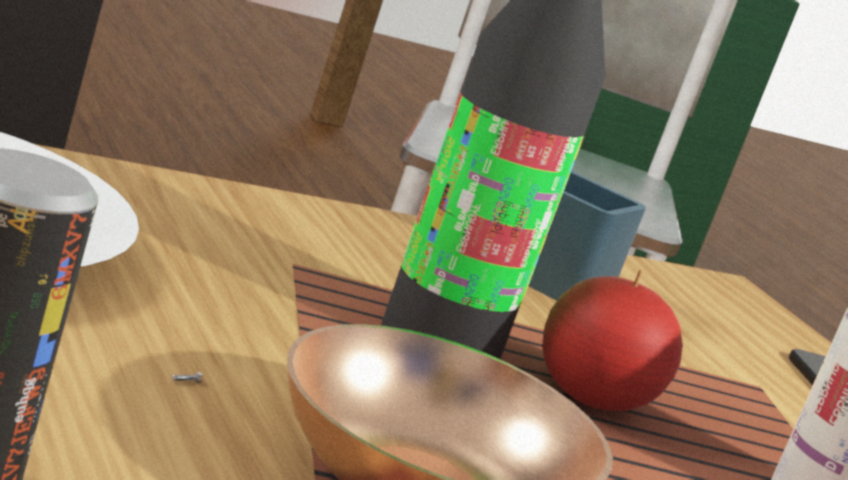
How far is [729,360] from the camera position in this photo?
1046 millimetres

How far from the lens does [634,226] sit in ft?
3.505

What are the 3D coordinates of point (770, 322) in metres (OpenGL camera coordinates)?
(0.277, -0.066, -1.172)

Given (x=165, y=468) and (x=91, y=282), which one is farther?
(x=91, y=282)

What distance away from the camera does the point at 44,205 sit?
0.519 meters

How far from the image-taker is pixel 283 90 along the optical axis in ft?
13.962

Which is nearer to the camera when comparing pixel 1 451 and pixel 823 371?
pixel 1 451

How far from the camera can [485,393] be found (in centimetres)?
75.8

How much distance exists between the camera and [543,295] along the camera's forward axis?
1048mm

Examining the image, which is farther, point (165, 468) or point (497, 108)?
point (497, 108)

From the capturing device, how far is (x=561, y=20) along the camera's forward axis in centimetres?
80.8

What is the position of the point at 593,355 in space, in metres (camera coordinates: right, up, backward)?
(0.097, -0.066, -0.836)

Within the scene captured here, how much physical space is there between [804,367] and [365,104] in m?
3.428

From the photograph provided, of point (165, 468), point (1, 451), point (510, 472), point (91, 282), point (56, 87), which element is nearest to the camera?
point (1, 451)

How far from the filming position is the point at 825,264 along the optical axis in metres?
4.418

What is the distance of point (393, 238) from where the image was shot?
1059 millimetres

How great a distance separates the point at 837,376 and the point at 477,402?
7.95 inches

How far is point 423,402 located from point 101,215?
0.238 m

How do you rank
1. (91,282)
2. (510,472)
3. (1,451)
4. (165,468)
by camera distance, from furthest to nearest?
(91,282) → (510,472) → (165,468) → (1,451)

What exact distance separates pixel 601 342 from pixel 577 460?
0.134 meters

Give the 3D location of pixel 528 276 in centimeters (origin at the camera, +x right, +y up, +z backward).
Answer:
(6.2, -2.2, -86.4)

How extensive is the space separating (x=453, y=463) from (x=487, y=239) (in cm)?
15.4

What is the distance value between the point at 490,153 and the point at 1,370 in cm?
35.7
